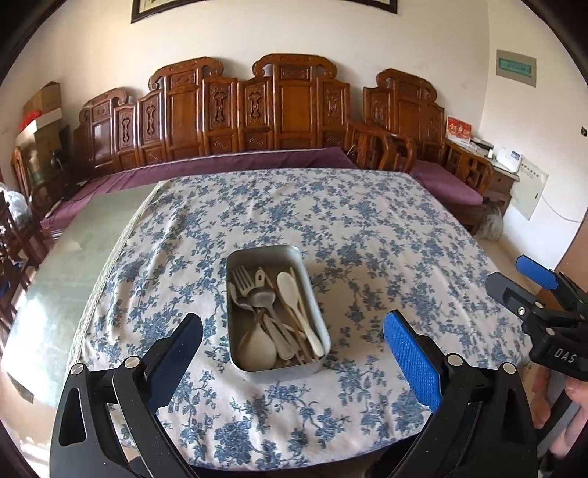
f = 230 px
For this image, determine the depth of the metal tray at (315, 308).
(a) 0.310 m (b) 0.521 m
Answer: (a)
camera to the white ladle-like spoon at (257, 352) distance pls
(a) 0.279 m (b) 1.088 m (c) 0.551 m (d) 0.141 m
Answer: (a)
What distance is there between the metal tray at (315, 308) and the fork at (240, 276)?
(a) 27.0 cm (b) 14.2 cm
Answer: (b)
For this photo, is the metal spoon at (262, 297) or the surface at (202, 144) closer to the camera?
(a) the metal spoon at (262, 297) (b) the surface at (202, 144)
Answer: (a)
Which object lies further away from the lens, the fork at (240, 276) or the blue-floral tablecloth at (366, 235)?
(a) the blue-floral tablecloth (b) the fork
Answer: (a)
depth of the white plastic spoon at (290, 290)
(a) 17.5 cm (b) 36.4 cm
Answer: (b)
